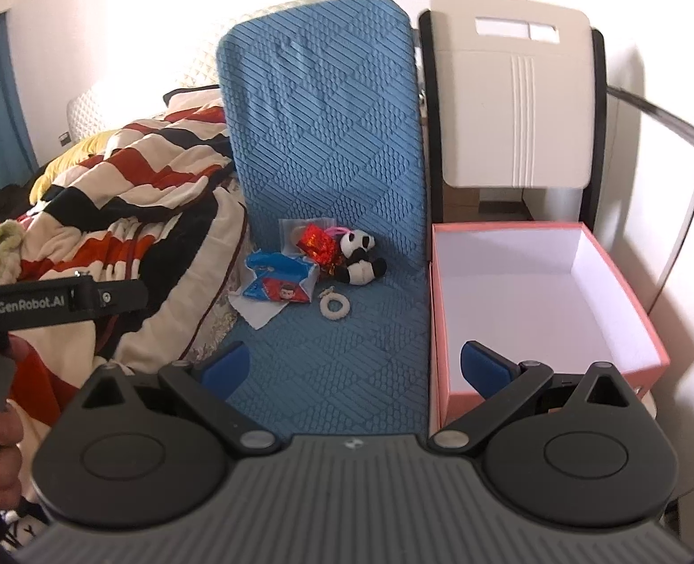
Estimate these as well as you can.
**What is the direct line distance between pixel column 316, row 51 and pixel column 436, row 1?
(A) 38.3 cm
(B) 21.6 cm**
B

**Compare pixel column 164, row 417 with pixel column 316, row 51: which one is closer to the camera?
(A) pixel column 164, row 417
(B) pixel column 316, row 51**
A

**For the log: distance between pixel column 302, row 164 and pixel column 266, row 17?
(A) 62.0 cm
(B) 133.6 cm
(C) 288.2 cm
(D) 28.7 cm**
D

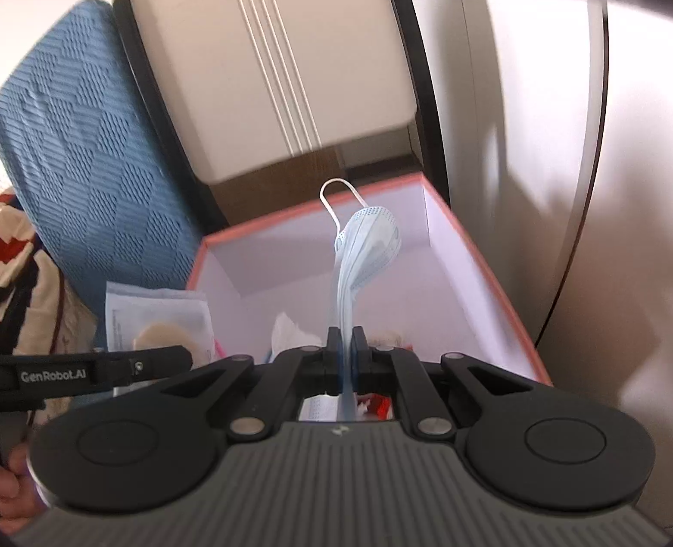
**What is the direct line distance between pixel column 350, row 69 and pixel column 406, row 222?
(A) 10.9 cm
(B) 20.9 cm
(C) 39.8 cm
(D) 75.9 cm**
B

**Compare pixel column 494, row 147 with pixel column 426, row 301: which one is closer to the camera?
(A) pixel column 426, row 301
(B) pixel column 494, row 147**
A

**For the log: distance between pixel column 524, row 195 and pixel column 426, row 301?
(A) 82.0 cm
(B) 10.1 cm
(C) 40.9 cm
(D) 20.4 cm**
D

